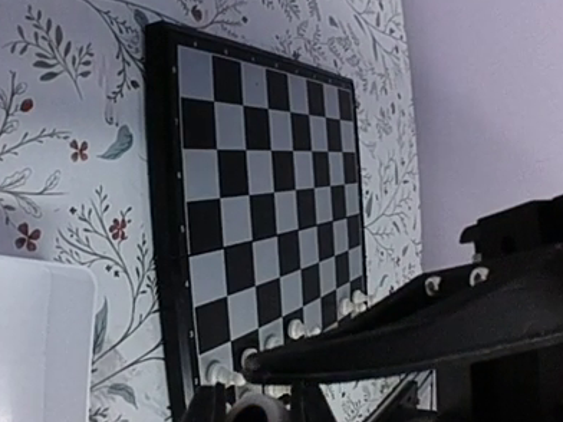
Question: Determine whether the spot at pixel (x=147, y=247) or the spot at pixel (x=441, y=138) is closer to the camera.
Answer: The spot at pixel (x=147, y=247)

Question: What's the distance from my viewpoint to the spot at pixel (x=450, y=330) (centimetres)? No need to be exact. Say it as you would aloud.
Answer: Ten centimetres

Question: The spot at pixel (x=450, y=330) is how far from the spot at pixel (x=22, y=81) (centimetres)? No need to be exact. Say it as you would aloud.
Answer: Twenty-one centimetres

